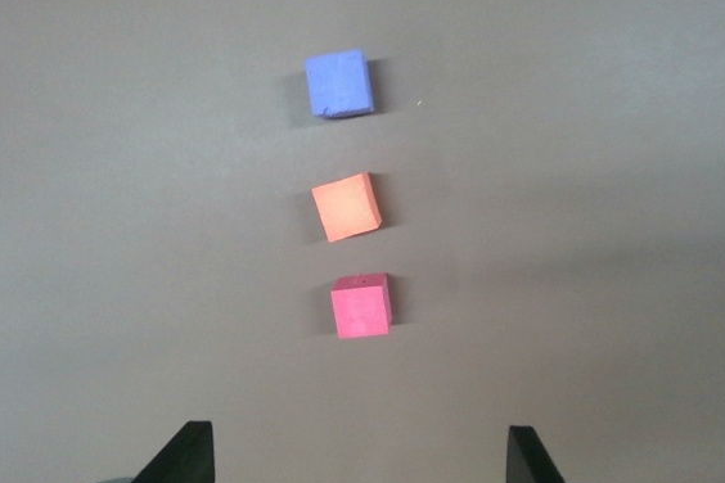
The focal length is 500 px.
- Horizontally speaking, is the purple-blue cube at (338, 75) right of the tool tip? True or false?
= false
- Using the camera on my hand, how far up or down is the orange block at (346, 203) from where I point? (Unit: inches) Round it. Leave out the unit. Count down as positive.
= -4
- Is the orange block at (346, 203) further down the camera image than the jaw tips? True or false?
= false
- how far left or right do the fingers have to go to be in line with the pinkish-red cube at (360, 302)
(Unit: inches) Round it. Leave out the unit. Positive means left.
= 1
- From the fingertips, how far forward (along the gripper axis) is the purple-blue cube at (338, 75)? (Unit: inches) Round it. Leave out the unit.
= 15
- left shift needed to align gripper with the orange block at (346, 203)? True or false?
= true
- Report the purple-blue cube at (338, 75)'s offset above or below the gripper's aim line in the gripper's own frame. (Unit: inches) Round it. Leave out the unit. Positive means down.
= -9
